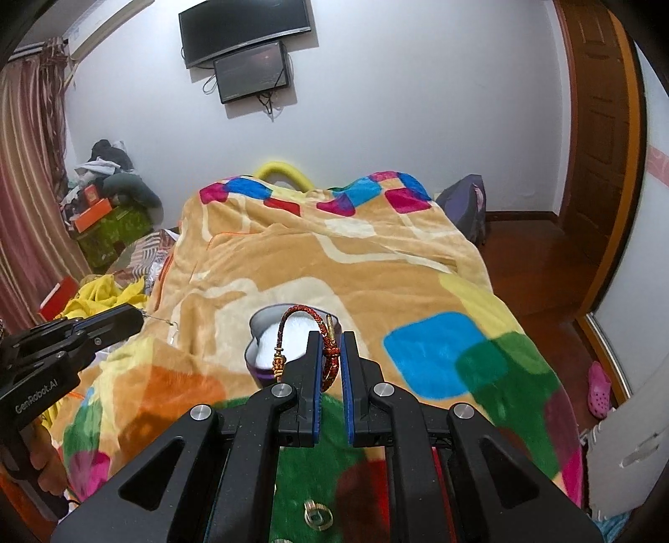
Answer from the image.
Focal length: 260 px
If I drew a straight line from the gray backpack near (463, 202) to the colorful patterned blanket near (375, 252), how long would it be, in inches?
Approx. 45 in.
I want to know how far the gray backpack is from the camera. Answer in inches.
Approx. 48 in.
